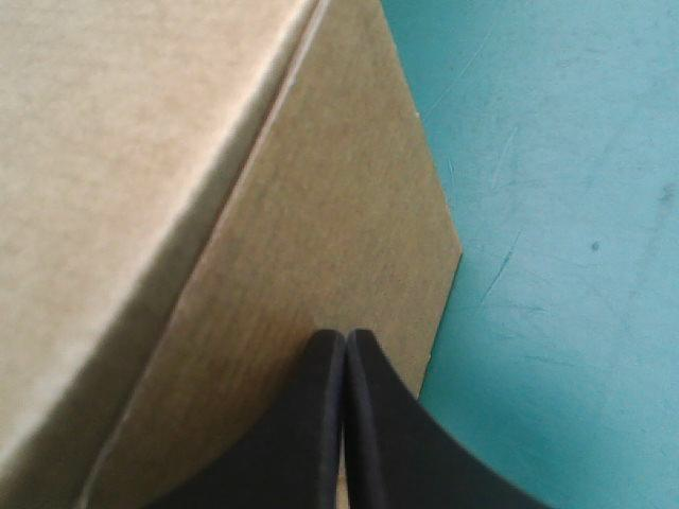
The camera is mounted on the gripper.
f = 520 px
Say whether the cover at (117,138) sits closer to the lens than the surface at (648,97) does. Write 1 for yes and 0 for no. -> 1
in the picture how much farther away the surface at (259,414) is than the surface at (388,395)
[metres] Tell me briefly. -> Roughly 0.020 meters farther from the camera.
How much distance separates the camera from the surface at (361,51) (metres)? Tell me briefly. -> About 0.106 meters from the camera.
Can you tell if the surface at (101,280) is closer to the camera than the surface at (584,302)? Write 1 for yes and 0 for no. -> 1
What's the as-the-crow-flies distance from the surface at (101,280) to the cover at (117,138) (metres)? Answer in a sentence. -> It's about 0.025 meters.
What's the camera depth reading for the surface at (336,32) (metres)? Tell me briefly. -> Roughly 0.096 meters from the viewpoint.
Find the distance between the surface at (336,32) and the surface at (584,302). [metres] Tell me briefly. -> Best guess: 0.186 meters.
